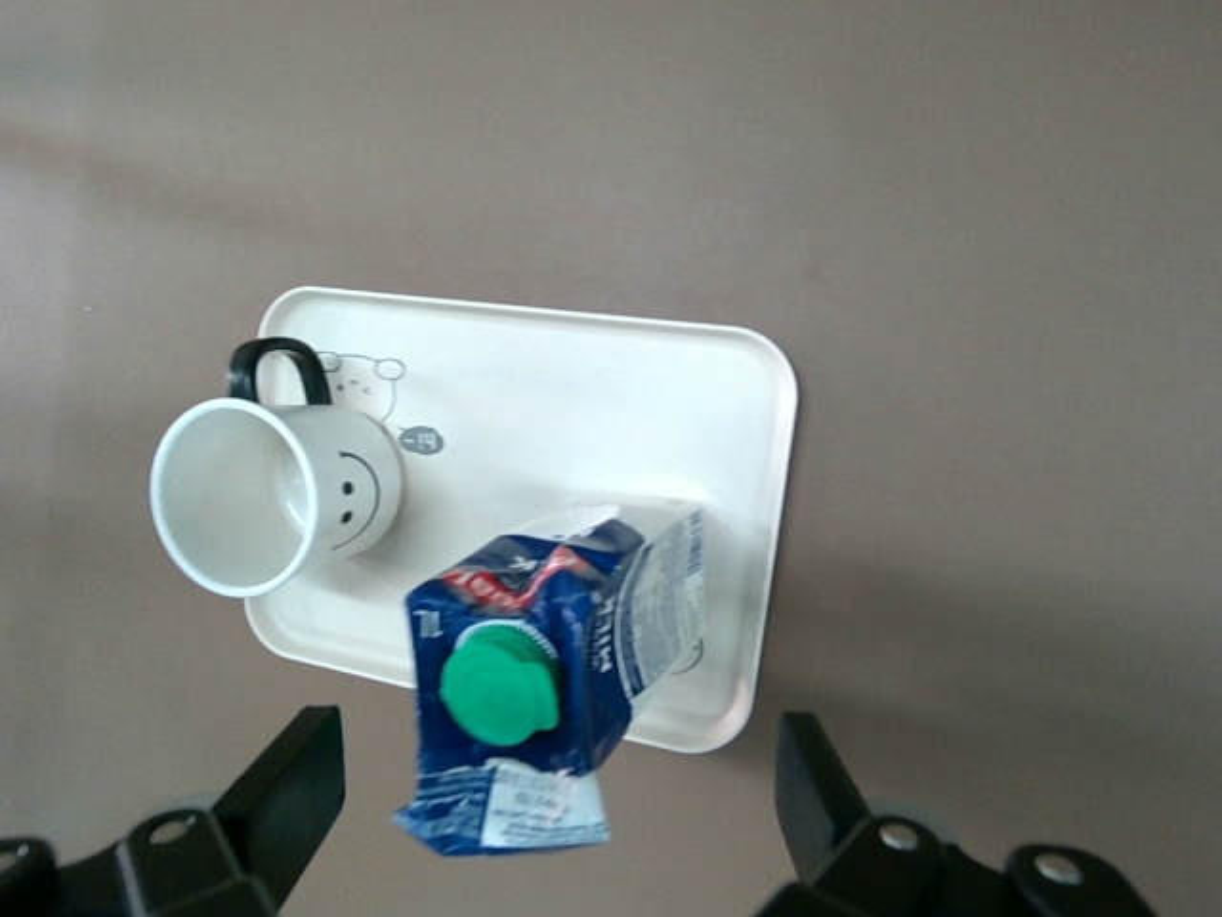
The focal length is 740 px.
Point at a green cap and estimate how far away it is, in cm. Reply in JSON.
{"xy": [499, 688], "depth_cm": 20.1}
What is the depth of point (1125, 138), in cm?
32.3
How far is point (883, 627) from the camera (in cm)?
36.6
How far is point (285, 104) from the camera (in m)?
0.43
